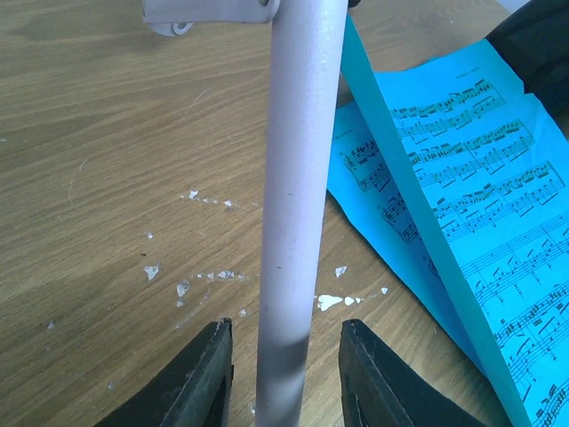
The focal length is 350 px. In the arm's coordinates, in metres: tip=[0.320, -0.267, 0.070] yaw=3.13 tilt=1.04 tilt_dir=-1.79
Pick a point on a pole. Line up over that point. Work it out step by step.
Pole: at (307, 42)
Spot straight below the gripper: (285, 342)
Gap right in the picture ≈ -0.018 m, after correcting for the viewing angle (in raw pixels, the point is right of the landing spot)
Gap up in the picture ≈ 0.032 m
Picture right, in the arm's axes = (cos(yaw), sin(yaw)) = (cos(3.13), sin(3.13)) = (-1.000, 0.012)
Picture up, in the arm's axes = (-sin(yaw), cos(yaw)) = (-0.012, -1.000)
Move = gap right × picture right + gap up × picture up = -0.018 × (-1.000, 0.012) + 0.032 × (-0.012, -1.000) = (0.018, -0.032) m
Target = tip + move = (0.320, -0.267) + (0.018, -0.032) = (0.338, -0.299) m
Distance to move = √(0.018² + (-0.032)²) = 0.037 m
Lined up to begin with (within 0.02 m)? 0.037 ≥ 0.02, so no
